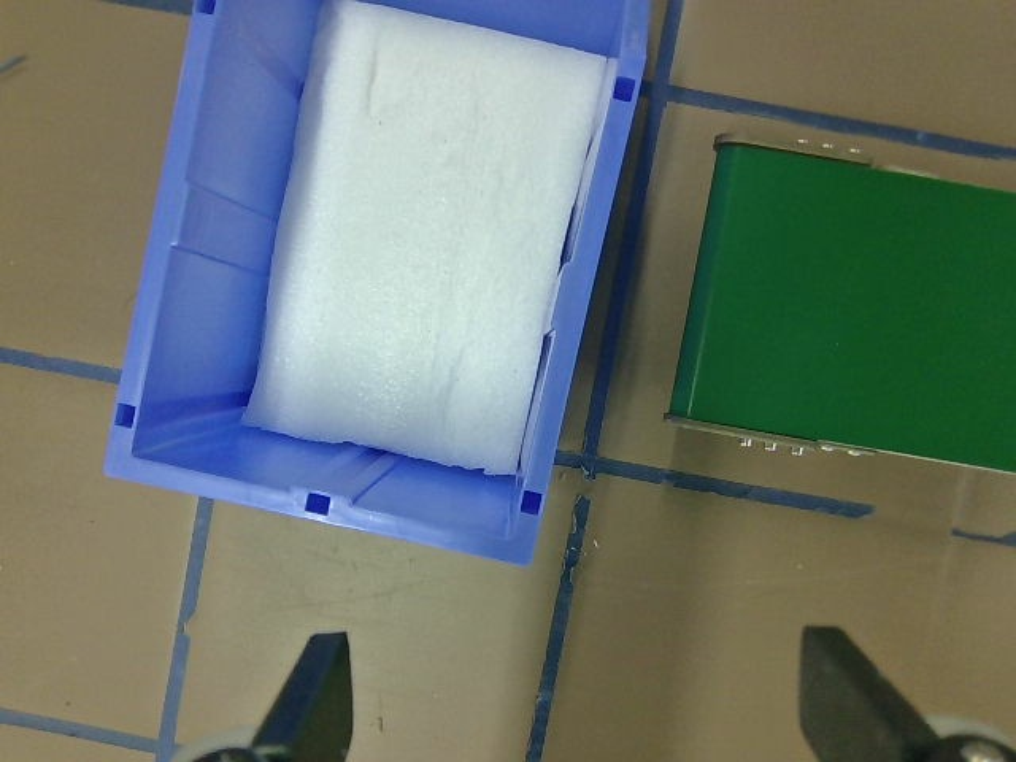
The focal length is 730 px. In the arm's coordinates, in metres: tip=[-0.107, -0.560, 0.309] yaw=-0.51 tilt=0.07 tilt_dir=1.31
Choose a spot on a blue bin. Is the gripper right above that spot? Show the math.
Blue bin: pixel (178, 437)
Going straight down, the gripper lands at: (546, 493)
Offset right in the picture ~ -0.184 m
Offset up in the picture ~ 0.024 m
Picture right, in the arm's axes = (cos(yaw), sin(yaw)) = (cos(-0.51), sin(-0.51)) = (0.873, -0.488)
Picture up, in the arm's axes = (-sin(yaw), cos(yaw)) = (0.488, 0.873)
Move = offset right * picture right + offset up * picture up = -0.184 * (0.873, -0.488) + 0.024 * (0.488, 0.873) = (-0.149, 0.111) m
Target = tip + move = (-0.107, -0.560) + (-0.149, 0.111) = (-0.256, -0.449) m
Length of the move = sqrt((-0.149)**2 + 0.111**2) = 0.186 m
Lined up (within 0.02 m)? 0.186 >= 0.02, so no
